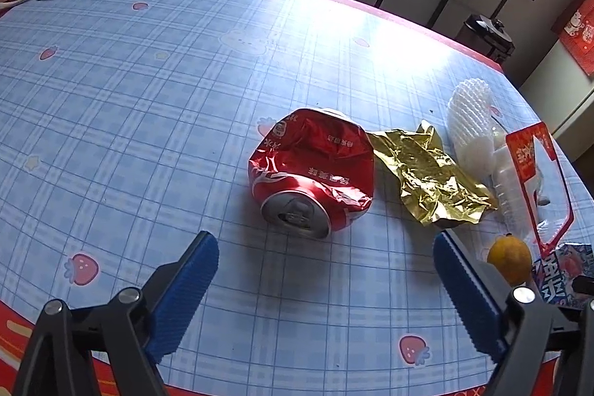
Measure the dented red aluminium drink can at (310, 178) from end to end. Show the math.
True size: about 10.0 cm
Edge pixels: (309, 236), (313, 109)
Apparent size = sqrt((313 - 309)^2 + (236 - 109)^2) = 127 px
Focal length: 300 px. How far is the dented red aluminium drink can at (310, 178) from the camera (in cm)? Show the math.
Distance from the camera = focal length * true size / apparent size = 300 * 10.0 / 127 = 23.6 cm
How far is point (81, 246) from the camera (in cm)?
15.6
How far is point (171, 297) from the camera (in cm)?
7.0
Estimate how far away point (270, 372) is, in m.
0.16
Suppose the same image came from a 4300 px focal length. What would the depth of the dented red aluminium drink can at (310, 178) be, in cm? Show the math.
Distance from the camera = focal length * true size / apparent size = 4300 * 10.0 / 127 = 338.6 cm
